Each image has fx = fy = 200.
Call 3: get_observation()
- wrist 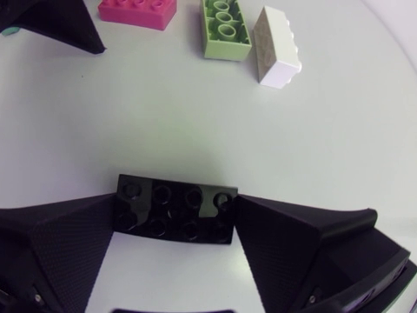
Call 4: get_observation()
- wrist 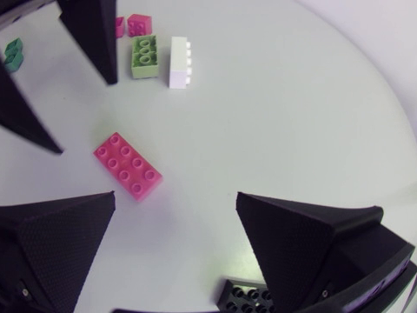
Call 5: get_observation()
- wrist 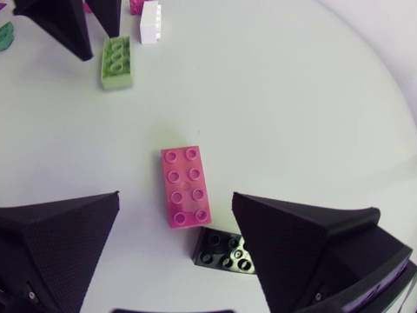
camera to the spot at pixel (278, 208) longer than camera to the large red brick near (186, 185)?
no

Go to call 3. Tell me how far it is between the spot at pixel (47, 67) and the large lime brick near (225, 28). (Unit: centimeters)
about 15 centimeters

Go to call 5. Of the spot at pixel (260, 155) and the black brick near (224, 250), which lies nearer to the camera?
the black brick near (224, 250)

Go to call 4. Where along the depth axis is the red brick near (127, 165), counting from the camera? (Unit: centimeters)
about 16 centimeters

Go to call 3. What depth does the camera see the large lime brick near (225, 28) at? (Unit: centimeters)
about 12 centimeters

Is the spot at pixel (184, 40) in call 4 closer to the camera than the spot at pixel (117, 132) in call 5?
no

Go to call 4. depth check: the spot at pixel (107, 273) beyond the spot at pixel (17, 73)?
no

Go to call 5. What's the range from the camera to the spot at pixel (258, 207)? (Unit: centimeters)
about 9 centimeters

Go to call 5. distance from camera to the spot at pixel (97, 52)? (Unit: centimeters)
about 19 centimeters

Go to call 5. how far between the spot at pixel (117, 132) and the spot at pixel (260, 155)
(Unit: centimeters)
about 14 centimeters

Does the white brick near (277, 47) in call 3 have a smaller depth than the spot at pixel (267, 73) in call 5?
yes

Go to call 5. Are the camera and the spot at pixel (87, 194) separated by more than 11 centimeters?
yes

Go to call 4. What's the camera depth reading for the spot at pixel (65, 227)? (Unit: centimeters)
about 5 centimeters

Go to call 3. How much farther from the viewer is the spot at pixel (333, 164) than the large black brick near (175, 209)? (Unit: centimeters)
about 4 centimeters

